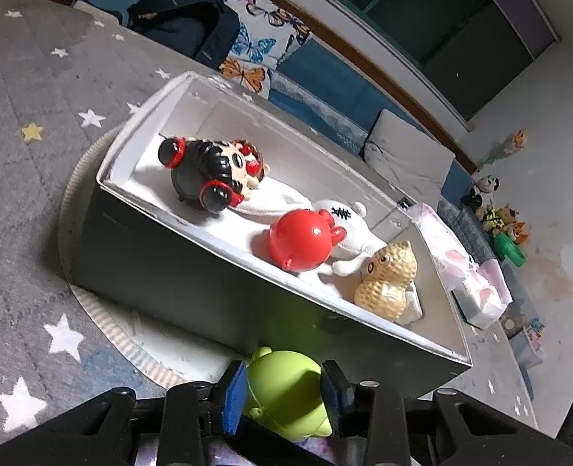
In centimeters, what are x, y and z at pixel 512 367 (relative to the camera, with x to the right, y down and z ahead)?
(43.7, 24.1, 54.7)

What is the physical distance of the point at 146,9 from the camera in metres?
0.925

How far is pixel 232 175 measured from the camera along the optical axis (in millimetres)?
247

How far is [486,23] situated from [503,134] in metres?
0.962

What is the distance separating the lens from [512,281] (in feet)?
5.815

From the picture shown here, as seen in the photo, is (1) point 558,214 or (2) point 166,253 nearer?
(2) point 166,253

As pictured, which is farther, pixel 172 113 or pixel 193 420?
pixel 172 113

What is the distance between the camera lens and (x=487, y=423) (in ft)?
0.231

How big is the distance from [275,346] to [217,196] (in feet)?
0.337

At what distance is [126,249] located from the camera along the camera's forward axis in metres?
0.151

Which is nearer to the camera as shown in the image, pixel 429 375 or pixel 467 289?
pixel 429 375

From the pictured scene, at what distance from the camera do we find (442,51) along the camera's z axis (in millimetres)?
2432

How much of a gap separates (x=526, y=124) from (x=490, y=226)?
3.265 ft

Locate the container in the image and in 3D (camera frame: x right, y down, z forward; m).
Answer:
(205, 278), at (-0.038, 0.021, 0.163)

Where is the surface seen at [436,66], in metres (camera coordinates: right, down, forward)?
(1.201, -1.395, 2.520)

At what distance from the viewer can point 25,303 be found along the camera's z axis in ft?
0.469

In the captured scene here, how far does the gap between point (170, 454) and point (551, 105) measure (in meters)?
3.172

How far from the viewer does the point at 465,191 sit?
2.377 m
